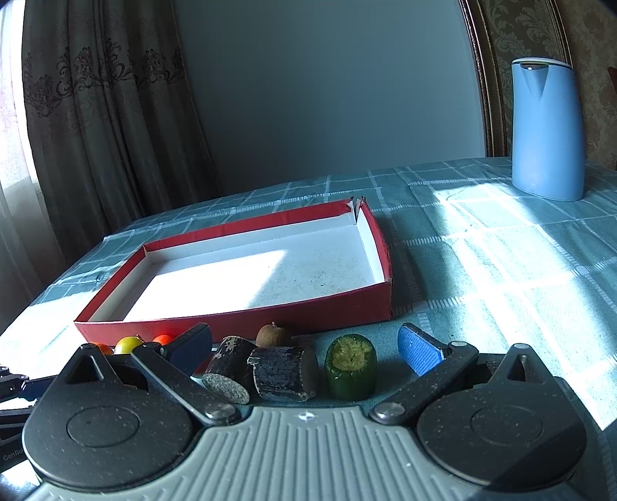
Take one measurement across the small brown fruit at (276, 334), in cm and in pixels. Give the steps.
Actual size ≈ 2.3 cm
Edges: (257, 336), (290, 333)
Size in pixels = √((290 - 257)² + (336 - 333)²) = 33 px
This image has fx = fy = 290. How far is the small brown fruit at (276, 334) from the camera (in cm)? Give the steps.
Distance = focal length × actual size / size in pixels = 290 × 2.3 / 33 = 20.2 cm
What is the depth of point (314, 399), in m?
0.161
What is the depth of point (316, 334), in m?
0.213
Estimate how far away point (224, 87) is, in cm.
112.1
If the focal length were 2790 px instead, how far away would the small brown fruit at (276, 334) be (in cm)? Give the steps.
Distance = focal length × actual size / size in pixels = 2790 × 2.3 / 33 = 194.5 cm
